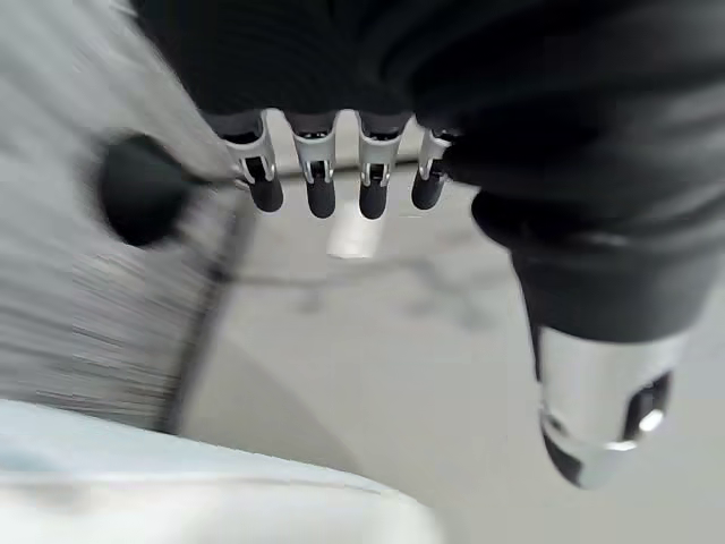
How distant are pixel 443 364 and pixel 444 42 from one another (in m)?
0.580

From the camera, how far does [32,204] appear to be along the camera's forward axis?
63.9 centimetres

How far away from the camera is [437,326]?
2.061 ft

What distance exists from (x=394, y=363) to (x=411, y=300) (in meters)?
0.121

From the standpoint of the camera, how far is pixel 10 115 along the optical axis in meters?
0.600

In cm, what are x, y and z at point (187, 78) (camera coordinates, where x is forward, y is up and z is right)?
(8.1, 4.9, -4.2)

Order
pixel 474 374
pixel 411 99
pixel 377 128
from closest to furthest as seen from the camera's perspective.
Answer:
1. pixel 411 99
2. pixel 377 128
3. pixel 474 374

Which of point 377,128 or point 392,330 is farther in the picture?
point 392,330

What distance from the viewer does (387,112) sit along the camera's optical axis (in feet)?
0.269

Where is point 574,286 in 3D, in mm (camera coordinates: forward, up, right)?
(67, 1, 39)

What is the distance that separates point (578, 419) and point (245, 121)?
0.488ft

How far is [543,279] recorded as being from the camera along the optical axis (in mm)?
72

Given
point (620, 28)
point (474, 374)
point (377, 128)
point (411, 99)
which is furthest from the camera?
point (474, 374)

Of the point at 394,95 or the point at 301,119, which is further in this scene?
the point at 301,119

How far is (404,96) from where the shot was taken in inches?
2.60

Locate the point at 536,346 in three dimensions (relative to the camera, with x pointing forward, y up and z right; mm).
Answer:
(86, -13, 40)

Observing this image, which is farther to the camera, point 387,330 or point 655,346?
point 387,330

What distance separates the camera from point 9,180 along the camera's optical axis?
0.607m

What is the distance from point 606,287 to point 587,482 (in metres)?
0.067

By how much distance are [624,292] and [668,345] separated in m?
0.016

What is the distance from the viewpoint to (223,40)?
0.223 ft

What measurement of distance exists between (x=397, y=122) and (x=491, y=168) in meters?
0.090

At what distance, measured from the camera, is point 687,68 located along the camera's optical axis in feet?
0.144
